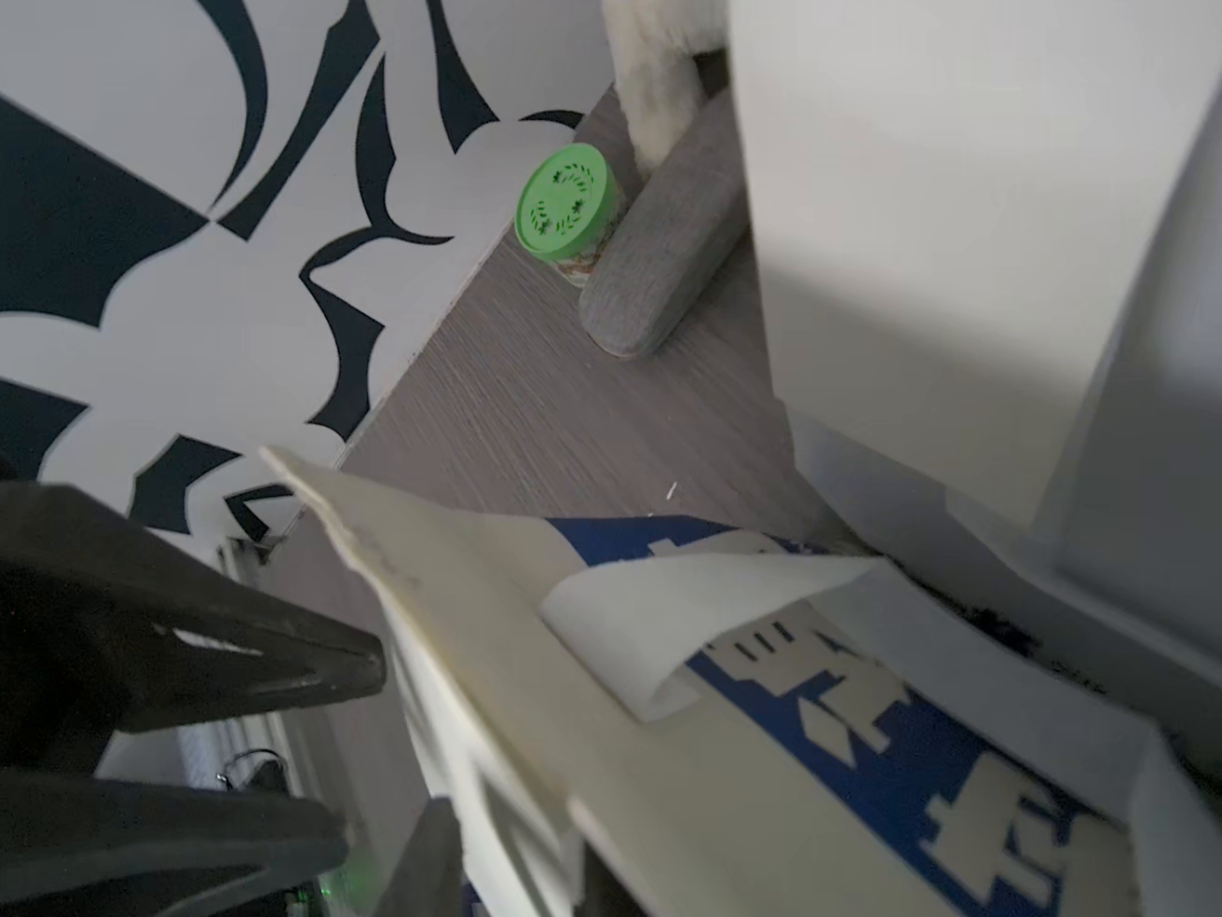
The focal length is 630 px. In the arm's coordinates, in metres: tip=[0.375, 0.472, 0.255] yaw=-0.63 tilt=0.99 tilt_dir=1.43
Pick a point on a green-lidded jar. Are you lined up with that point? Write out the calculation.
Green-lidded jar: pixel (566, 204)
Where the gripper would land if lowered vertically: (544, 829)
Error right in the image ≈ -0.100 m (measured in the arm's xy plane; from this camera angle, the point appears right of the landing spot)
Error up in the image ≈ 0.288 m
Image right, in the arm's axes = (cos(yaw), sin(yaw)) = (cos(-0.63), sin(-0.63)) = (0.808, -0.589)
Image up, in the arm's axes = (-sin(yaw), cos(yaw)) = (0.589, 0.808)
Move = error right × image right + error up × image up = -0.100 × (0.808, -0.589) + 0.288 × (0.589, 0.808) = (0.089, 0.292) m
New position = tip + move = (0.375, 0.472) + (0.089, 0.292) = (0.464, 0.764) m
Length of the move = √(0.089² + 0.292²) = 0.305 m
Lined up (within 0.02 m)? 0.305 ≥ 0.02, so no
